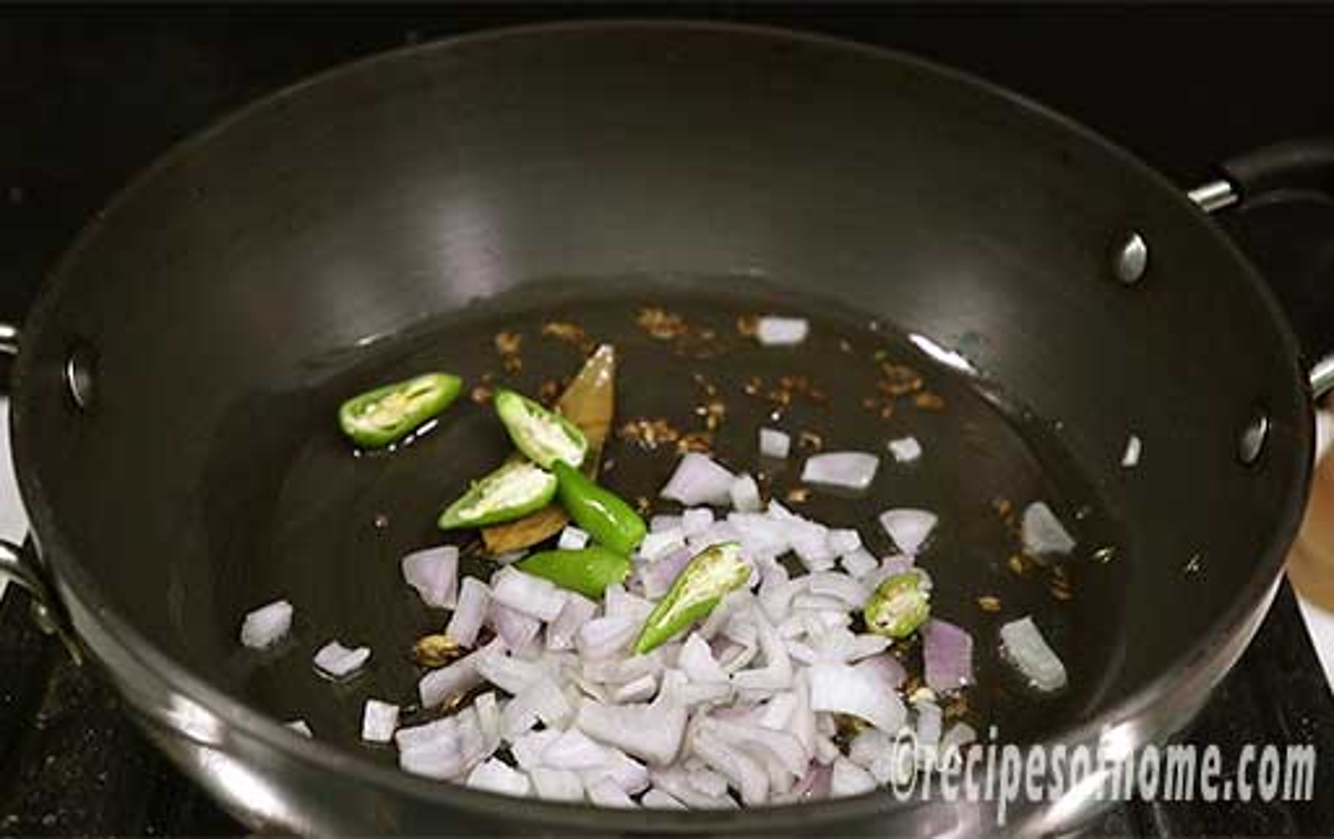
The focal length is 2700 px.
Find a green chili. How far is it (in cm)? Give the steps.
Position in the image: (397, 407)
Edge pixels: (345, 431), (462, 381)
Size in pixels = sqrt((462 - 345)^2 + (431 - 381)^2) = 127 px
True size: about 2.7 cm
Distance = focal length * true size / size in pixels = 2700 * 2.7 / 127 = 57.4 cm
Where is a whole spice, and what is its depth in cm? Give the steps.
Position in the image: (595, 431)
Edge pixels: (509, 551), (613, 347)
Size in pixels = sqrt((613 - 509)^2 + (551 - 347)^2) = 229 px
True size: about 4.8 cm
Distance = focal length * true size / size in pixels = 2700 * 4.8 / 229 = 56.6 cm
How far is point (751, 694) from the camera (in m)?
0.508
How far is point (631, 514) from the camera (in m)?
0.541
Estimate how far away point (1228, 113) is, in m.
0.629
